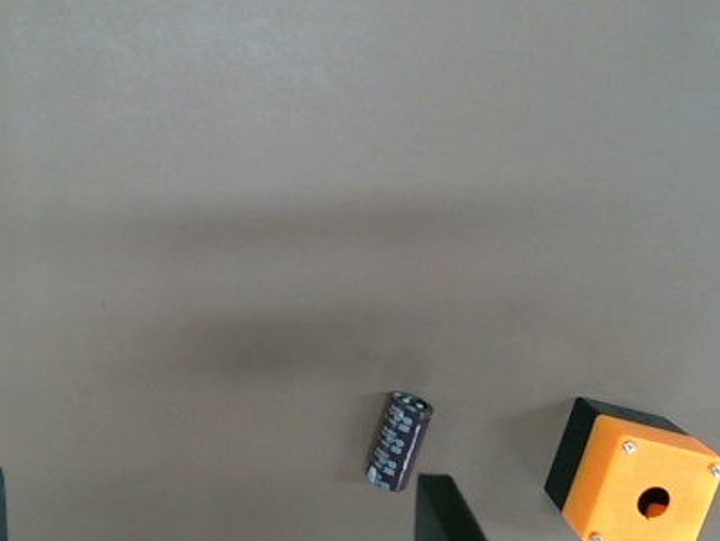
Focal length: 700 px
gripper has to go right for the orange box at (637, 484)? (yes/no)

Yes.

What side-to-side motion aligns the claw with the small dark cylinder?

Right 0.105 m.

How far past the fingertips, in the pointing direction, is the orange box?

About 0.260 m.

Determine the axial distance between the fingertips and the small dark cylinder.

About 0.294 m.

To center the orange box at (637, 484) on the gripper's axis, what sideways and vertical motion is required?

Right 0.250 m and down 0.128 m.

